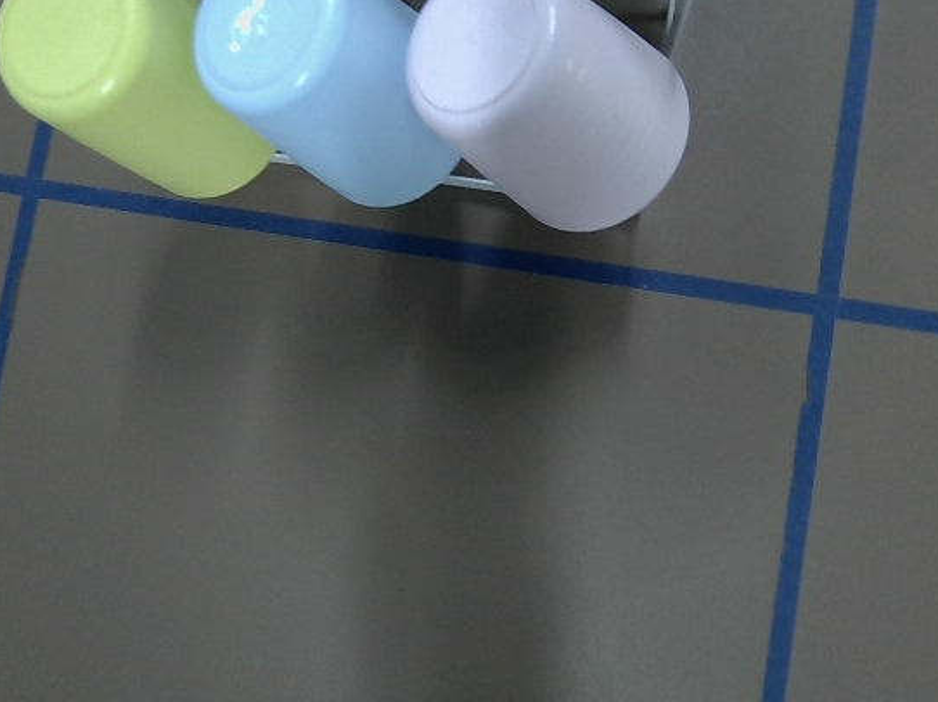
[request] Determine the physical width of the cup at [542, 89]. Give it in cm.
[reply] From the image, the width of the cup at [542, 89] is estimated at 6.2 centimetres.
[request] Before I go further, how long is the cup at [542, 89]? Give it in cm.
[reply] The longest measurement of the cup at [542, 89] is around 10.1 centimetres.
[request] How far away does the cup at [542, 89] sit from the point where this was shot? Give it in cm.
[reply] The depth of the cup at [542, 89] is 22.9 centimetres.
